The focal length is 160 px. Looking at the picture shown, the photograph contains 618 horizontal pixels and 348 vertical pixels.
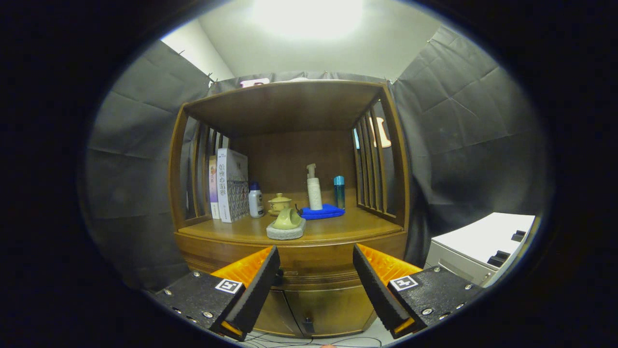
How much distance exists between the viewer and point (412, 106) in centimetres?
100.3

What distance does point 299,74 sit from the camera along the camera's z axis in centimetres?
134.2

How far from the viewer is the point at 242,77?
1219mm

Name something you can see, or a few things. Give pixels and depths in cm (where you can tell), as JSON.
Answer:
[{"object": "table", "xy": [338, 227], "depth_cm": 36.7}, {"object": "cloth wall", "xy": [463, 145]}, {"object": "ceiling", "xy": [309, 17]}, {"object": "cabinet", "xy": [289, 252], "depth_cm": 27.4}, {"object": "small bottles", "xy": [314, 191], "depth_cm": 56.0}]

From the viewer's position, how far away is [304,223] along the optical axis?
1.186 feet

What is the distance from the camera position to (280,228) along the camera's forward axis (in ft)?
0.98

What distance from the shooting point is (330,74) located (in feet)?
4.38

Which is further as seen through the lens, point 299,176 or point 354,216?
point 299,176

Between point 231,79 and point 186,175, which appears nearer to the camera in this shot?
point 186,175

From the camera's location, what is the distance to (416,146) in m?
1.01

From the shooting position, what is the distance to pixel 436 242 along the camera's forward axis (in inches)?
15.10

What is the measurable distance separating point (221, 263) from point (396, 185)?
1.459 feet

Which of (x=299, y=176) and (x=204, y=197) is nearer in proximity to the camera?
(x=204, y=197)

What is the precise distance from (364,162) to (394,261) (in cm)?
48.0

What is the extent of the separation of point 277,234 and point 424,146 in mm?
1168

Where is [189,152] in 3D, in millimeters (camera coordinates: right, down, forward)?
(-855, -221, 830)

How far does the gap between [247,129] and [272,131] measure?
0.11 m

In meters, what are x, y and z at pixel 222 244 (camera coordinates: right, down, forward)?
(-0.194, 0.157, 0.269)
